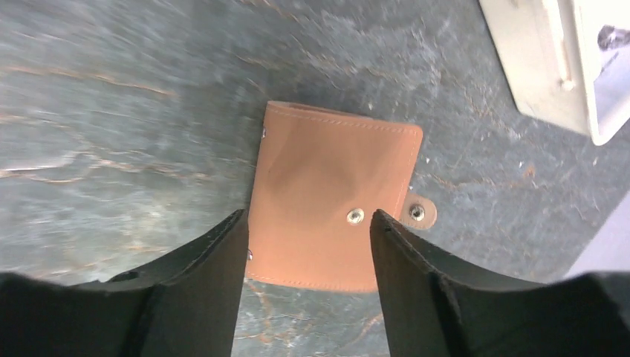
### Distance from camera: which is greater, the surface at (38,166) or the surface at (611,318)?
surface at (38,166)

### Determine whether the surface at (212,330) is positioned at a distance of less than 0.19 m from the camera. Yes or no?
Yes

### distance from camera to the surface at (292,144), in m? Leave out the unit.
0.154

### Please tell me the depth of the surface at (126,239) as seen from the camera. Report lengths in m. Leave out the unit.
0.166

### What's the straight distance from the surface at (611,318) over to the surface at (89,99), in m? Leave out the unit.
0.170

